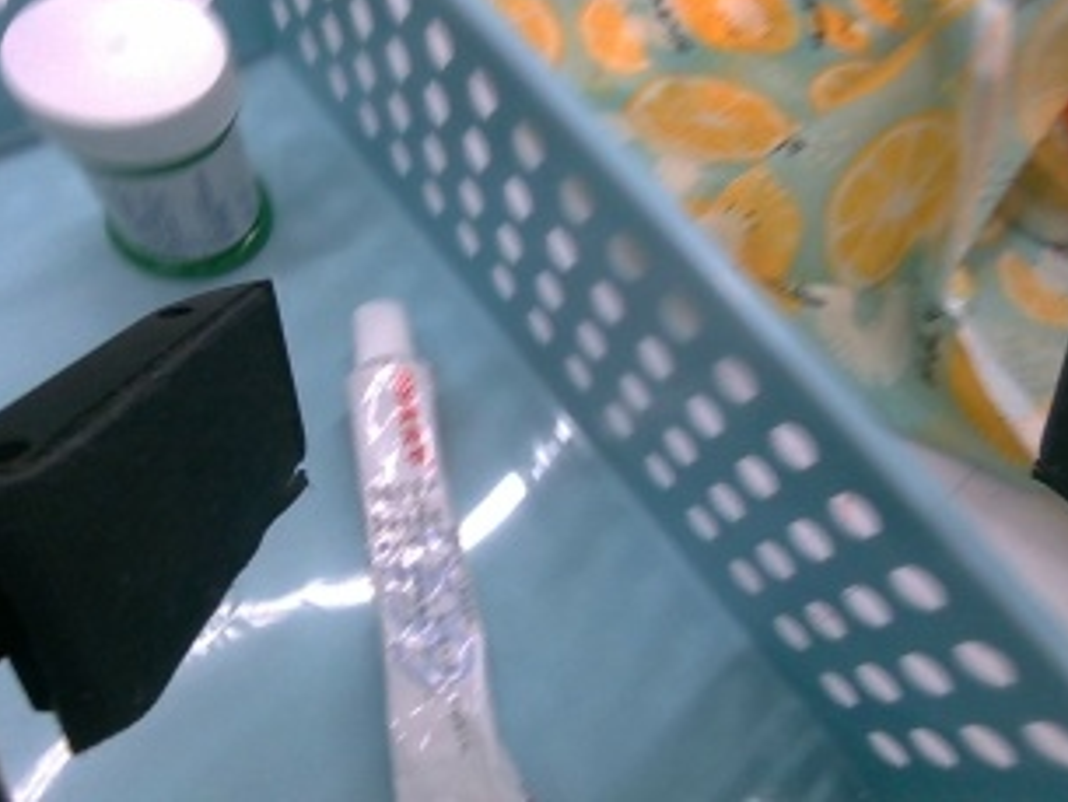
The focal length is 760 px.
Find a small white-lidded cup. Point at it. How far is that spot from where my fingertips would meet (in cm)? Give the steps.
Where the fingertips would meet: at (653, 348), depth ≈ 10.8 cm
Small white-lidded cup: at (117, 54), depth ≈ 15.2 cm
Ahead = object depth - fingertip depth = 15.2 - 10.8 = 4.4 cm
Right of the fingertips ≈ -10.6 cm
Down from the fingertips ≈ -6.2 cm
Total distance = sqrt(ahead^2 + right^2 + down^2) = sqrt(4.4^2 + (-10.6)^2 + (-6.2)^2) = 13.0 cm
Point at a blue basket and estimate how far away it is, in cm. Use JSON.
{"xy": [968, 705], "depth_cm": 12.7}
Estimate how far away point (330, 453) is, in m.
0.181
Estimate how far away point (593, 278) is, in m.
0.152
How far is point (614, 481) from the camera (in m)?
0.190
